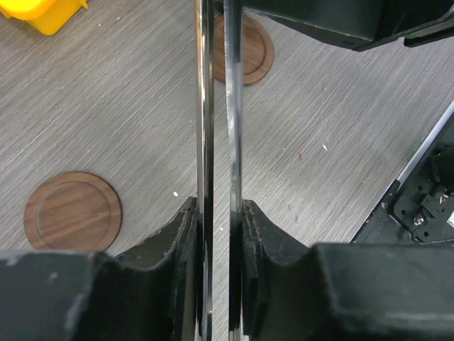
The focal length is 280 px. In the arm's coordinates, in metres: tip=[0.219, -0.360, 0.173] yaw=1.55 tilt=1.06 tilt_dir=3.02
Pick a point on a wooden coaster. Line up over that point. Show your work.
Wooden coaster: pixel (73, 211)
Where the gripper would land: (197, 213)
Offset right in the picture ≈ -0.122 m
Offset up in the picture ≈ 0.000 m
Picture right, in the arm's axes = (cos(yaw), sin(yaw)) = (cos(1.55), sin(1.55)) = (0.021, 1.000)
Picture up, in the arm's axes = (-sin(yaw), cos(yaw)) = (-1.000, 0.021)
Move = offset right * picture right + offset up * picture up = -0.122 * (0.021, 1.000) + 0.000 * (-1.000, 0.021) = (-0.003, -0.122) m
Target = tip + move = (0.219, -0.360) + (-0.003, -0.122) = (0.216, -0.482) m
Distance to move = sqrt((-0.003)^2 + (-0.122)^2) = 0.122 m
Lined up before moving (within 0.02 m)? 0.122 >= 0.02, so no
